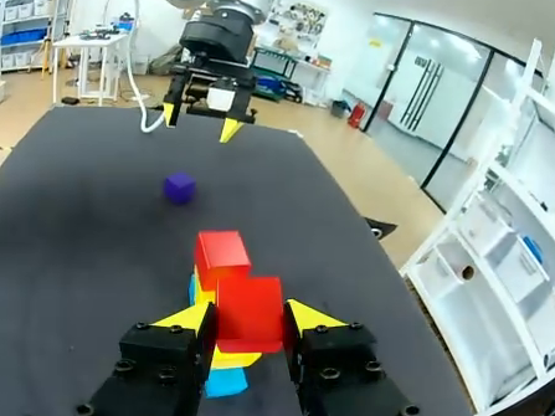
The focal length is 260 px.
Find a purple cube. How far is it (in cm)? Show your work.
Pixel: (180, 186)
Edge pixels: (180, 173), (180, 204)
Size in pixels = 204 - 173 = 31 px
Actual size: about 4.4 cm
Depth = focal length * actual size / size in pixels = 260 * 4.4 / 31 = 36.9 cm
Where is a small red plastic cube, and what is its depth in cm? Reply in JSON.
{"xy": [248, 303], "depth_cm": 11.2}
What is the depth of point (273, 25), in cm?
359.4
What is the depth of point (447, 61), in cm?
257.9
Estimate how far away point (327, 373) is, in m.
0.065
